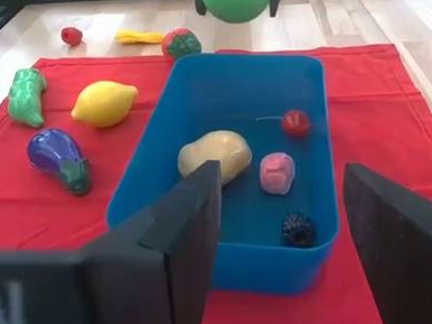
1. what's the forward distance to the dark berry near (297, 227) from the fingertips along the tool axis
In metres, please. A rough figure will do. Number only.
0.11
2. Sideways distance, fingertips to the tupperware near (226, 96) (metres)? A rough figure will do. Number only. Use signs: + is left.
+0.03
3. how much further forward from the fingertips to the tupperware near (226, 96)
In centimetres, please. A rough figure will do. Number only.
23
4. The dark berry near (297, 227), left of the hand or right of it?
right
